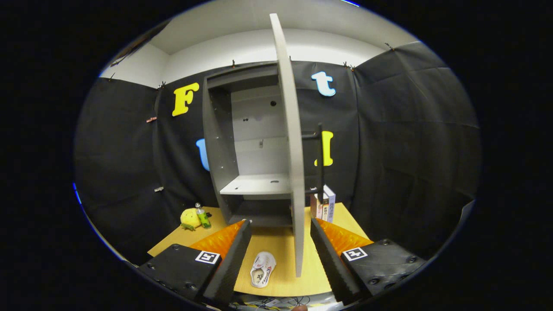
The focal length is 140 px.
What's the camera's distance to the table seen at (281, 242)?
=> Roughly 565mm.
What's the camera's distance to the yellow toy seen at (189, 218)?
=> Roughly 654mm.
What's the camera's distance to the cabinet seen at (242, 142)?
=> Roughly 810mm.
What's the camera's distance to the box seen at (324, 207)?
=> Roughly 655mm.
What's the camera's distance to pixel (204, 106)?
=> Roughly 498mm.
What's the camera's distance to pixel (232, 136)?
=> Roughly 779mm.
